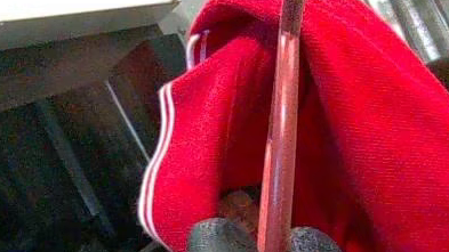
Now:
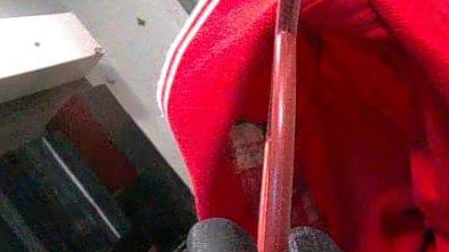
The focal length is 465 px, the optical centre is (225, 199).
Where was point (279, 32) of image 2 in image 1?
on the gripper
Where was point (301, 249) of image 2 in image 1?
on the gripper
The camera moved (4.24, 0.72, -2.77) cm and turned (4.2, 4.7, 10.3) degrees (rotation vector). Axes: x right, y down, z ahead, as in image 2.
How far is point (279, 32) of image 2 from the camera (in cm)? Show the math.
Same point in image 1: it moves with the camera, so can't triangulate
Depth by eye ≈ 11.7 cm
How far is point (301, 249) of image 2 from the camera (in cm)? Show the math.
Same point in image 1: it moves with the camera, so can't triangulate
Depth by eye ≈ 8.5 cm
